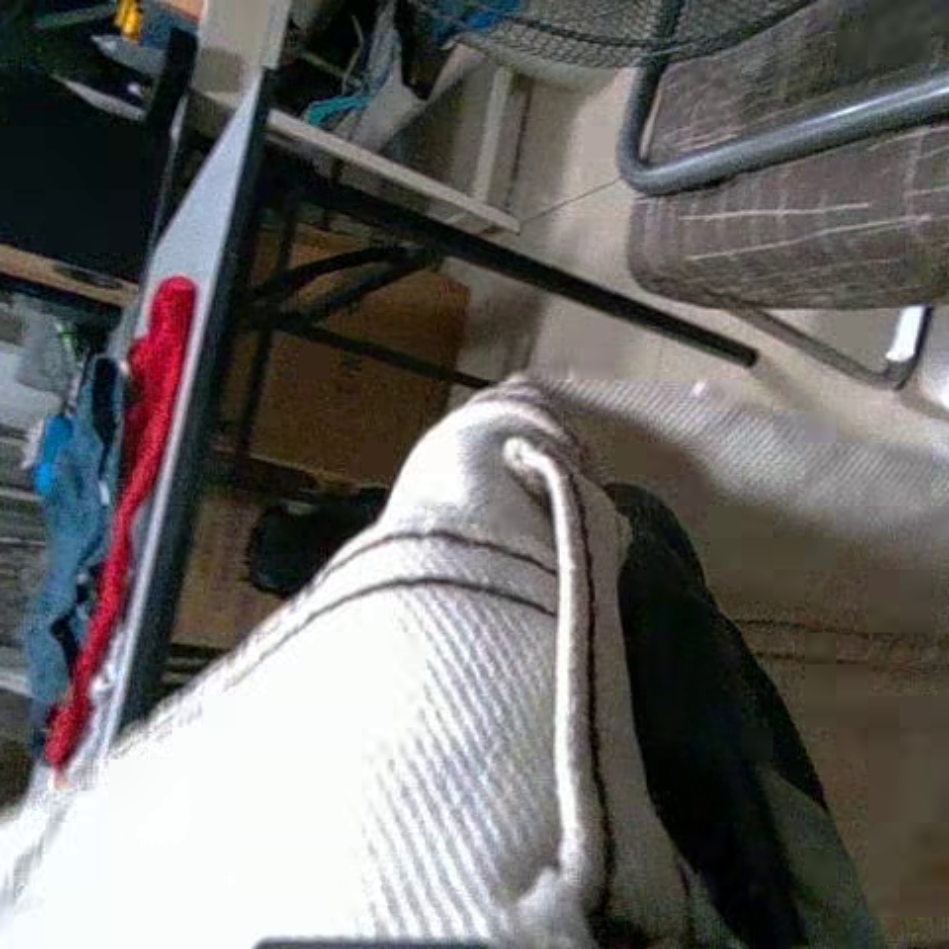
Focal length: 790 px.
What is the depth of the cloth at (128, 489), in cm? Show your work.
True size ~ 44.4 cm
Endpoints: (74, 747), (174, 277)
Size in pixels = sqrt((174 - 74)**2 + (747 - 277)**2) = 481 px
Depth = focal length * true size / size in pixels = 790 * 44.4 / 481 = 72.9 cm
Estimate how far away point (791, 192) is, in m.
0.52
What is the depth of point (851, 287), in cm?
53.9
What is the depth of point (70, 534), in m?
0.84
